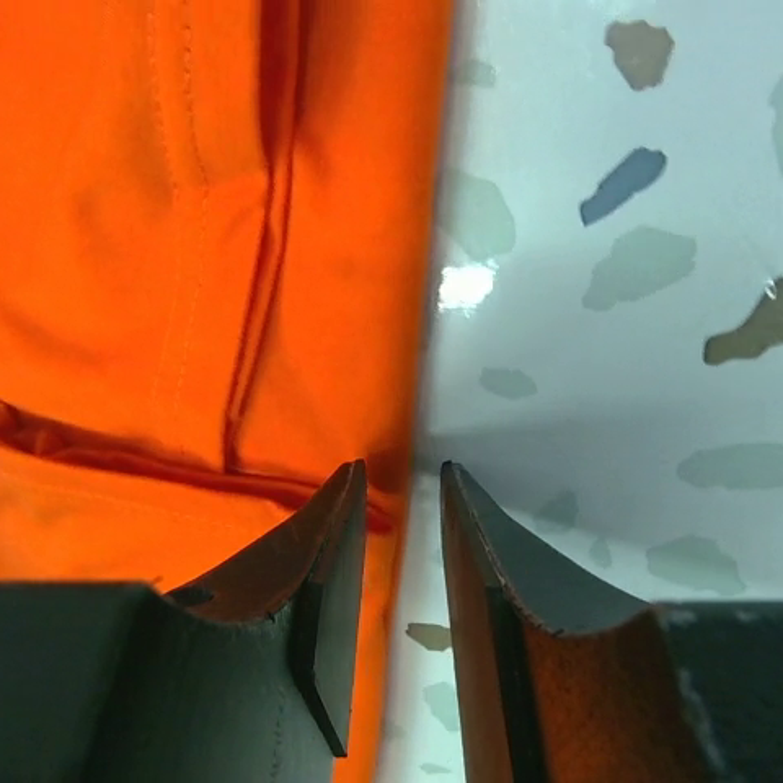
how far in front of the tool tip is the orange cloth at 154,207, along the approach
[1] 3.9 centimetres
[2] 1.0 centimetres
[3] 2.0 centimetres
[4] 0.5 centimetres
1
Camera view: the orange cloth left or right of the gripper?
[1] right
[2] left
2
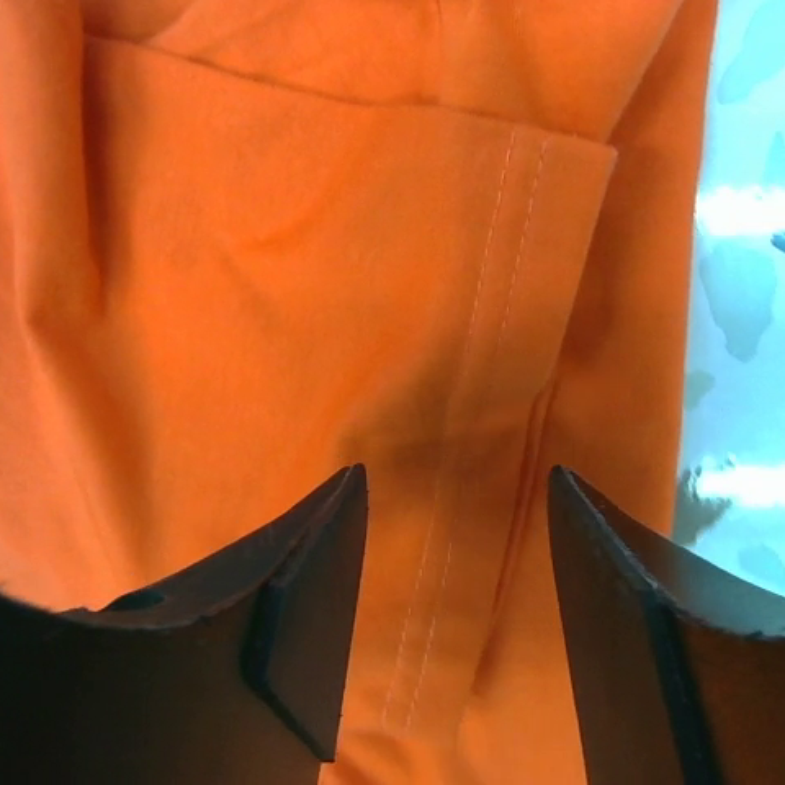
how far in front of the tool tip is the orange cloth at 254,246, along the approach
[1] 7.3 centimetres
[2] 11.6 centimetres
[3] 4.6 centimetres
3
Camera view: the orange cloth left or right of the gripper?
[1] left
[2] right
1
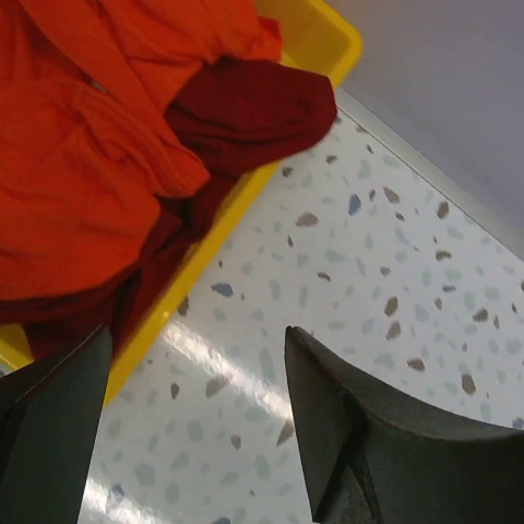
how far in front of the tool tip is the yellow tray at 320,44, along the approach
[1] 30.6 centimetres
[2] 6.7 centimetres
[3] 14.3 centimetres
1
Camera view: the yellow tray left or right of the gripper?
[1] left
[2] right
2
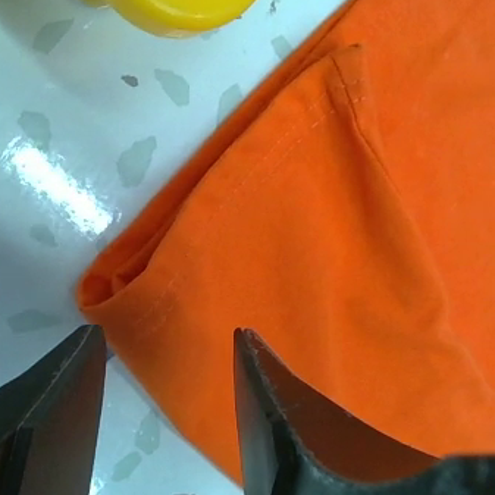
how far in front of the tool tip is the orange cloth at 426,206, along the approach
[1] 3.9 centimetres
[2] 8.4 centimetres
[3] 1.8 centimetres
2
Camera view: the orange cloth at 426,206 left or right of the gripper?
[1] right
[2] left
1
